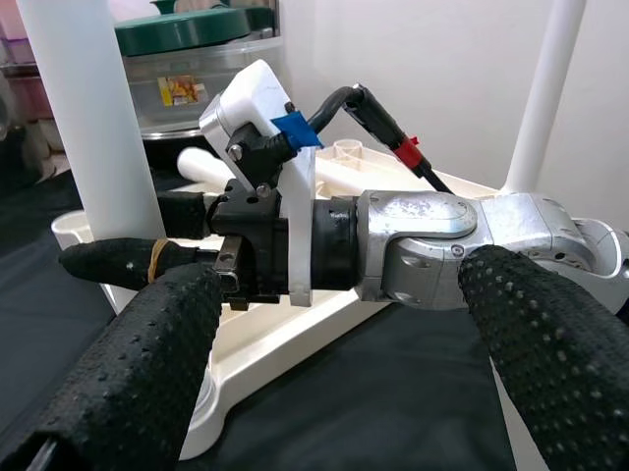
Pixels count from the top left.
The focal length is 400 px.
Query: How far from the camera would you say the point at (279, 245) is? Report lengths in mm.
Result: 194 mm
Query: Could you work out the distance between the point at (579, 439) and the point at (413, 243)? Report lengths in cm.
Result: 11.9 cm
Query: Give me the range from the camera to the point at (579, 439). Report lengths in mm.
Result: 63 mm
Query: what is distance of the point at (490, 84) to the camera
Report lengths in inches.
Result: 29.1 in
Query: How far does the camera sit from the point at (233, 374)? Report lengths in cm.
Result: 30.8 cm
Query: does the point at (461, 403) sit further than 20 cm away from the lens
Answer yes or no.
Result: Yes
